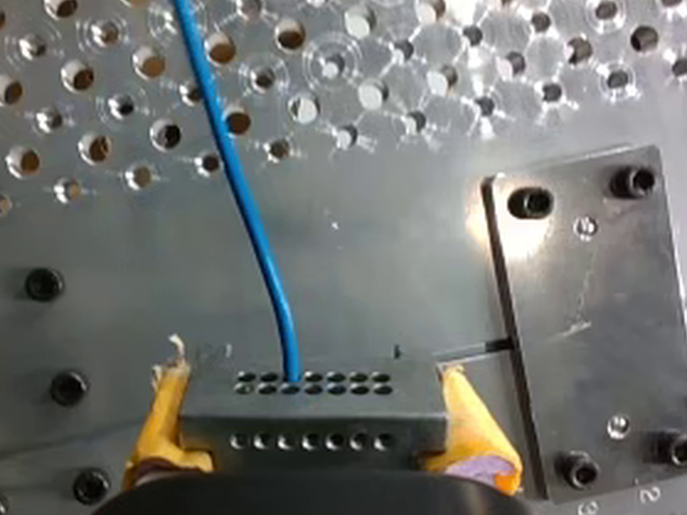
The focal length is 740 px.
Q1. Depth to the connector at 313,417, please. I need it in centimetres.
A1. 11

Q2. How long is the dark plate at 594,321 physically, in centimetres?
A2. 10

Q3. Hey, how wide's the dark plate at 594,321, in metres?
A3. 0.05

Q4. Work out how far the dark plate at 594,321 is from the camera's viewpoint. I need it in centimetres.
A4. 22

